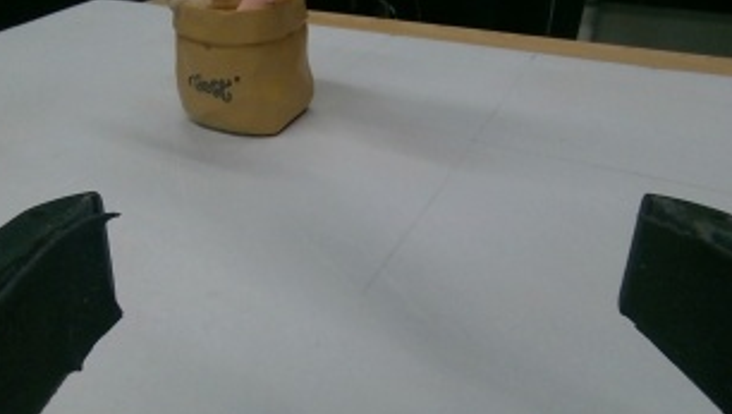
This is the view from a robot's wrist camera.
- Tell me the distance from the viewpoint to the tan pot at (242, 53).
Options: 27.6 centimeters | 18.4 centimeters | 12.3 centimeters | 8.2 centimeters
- 27.6 centimeters
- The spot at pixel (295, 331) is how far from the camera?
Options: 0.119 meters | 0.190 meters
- 0.190 meters
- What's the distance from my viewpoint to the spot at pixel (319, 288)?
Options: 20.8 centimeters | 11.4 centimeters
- 20.8 centimeters
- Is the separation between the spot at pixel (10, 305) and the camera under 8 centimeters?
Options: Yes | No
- Yes
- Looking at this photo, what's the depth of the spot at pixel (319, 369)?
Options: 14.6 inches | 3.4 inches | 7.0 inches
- 7.0 inches
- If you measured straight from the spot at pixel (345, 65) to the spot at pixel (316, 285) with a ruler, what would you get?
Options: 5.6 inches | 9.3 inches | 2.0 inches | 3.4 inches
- 9.3 inches
